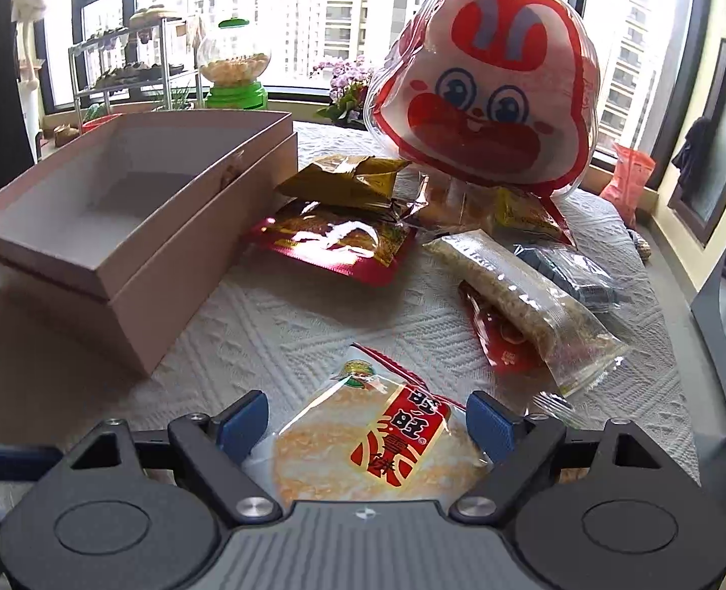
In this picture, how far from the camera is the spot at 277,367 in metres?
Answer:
roughly 0.178 m
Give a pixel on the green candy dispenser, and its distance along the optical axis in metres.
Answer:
235,75, 0.352 m
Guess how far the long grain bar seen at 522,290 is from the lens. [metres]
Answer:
roughly 0.168 m
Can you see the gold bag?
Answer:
yep
